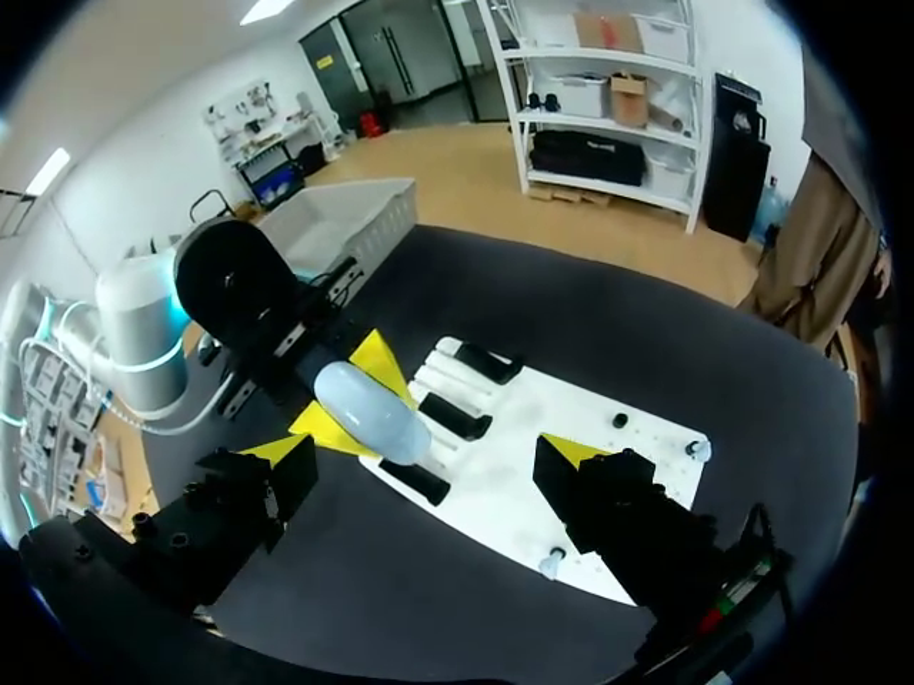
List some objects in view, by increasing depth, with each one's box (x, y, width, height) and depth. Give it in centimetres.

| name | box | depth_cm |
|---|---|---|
| white board | [360, 338, 347, 267] | 21.6 |
| black plastic clip | [418, 392, 75, 49] | 23.7 |
| black plastic clip | [454, 342, 70, 43] | 27.8 |
| white plastic crate | [260, 178, 157, 122] | 59.9 |
| white metal shelf | [517, 110, 183, 40] | 97.4 |
| white metal shelf | [527, 168, 163, 46] | 134.4 |
| black bag | [530, 130, 116, 56] | 146.8 |

